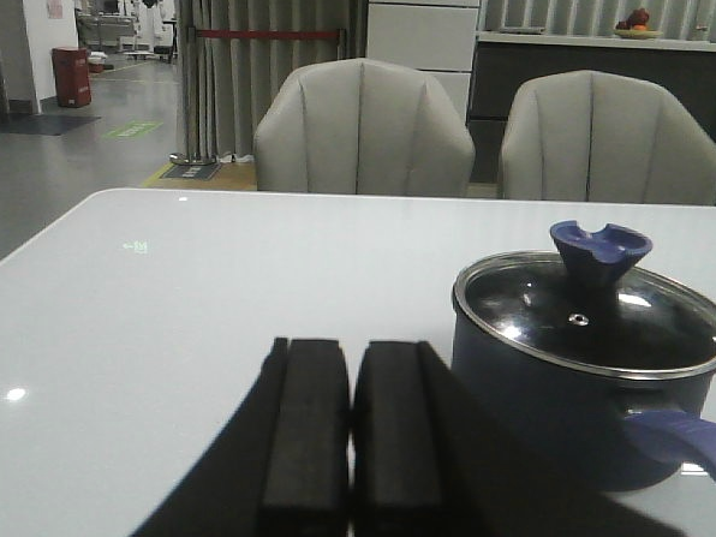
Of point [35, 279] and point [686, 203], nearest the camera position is point [35, 279].
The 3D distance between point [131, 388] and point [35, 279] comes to 24 cm.
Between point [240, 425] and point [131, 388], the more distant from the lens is point [131, 388].
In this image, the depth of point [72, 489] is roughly 35 cm.
